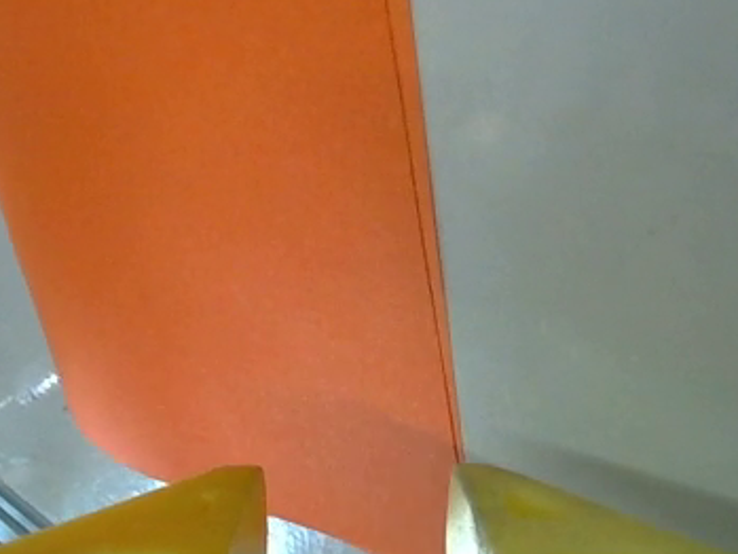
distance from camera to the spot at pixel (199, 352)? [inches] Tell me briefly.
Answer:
Close to 5.7 inches.
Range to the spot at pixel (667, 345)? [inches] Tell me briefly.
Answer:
Depth: 3.3 inches.
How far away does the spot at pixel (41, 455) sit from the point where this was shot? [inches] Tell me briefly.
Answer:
It's about 9.2 inches away.
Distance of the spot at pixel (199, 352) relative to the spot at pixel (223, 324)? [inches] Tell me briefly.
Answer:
Close to 0.5 inches.
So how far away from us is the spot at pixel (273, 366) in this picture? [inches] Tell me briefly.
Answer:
Somewhere near 5.2 inches.
